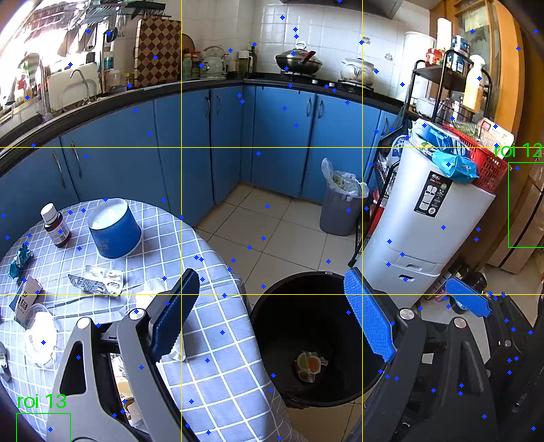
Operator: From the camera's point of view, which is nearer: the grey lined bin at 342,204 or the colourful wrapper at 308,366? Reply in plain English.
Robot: Looking at the grey lined bin at 342,204 and the colourful wrapper at 308,366, the camera sits closer to the colourful wrapper.
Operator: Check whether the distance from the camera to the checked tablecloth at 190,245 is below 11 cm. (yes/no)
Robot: No
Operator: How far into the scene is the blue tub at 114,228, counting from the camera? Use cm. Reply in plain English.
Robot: The image puts the blue tub at 114,228 at a depth of 21.7 cm.
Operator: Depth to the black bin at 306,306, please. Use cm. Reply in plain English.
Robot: The black bin at 306,306 appears at a camera distance of 39.3 cm.
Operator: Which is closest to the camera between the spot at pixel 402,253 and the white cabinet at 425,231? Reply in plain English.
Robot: Between the spot at pixel 402,253 and the white cabinet at 425,231, the one more in the foreground is the white cabinet at 425,231.
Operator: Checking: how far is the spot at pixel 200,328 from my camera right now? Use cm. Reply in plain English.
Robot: Measured from the camera, the spot at pixel 200,328 is 18.6 cm away.
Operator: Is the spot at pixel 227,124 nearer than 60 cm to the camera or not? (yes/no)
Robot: No
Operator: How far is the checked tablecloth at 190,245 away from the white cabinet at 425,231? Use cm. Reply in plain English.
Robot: The segment joining the checked tablecloth at 190,245 and the white cabinet at 425,231 has a length of 65.4 cm.
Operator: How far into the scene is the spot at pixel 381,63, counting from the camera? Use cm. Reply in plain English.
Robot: Along the camera's viewing axis, the spot at pixel 381,63 is 111.4 cm out.
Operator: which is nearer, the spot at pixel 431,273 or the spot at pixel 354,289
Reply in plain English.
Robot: Between the spot at pixel 354,289 and the spot at pixel 431,273, the nearer to the camera turns out to be the spot at pixel 354,289.
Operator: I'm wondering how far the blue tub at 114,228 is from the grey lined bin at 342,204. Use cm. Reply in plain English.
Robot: Measured point to point, the grey lined bin at 342,204 and the blue tub at 114,228 are 105.5 cm apart.
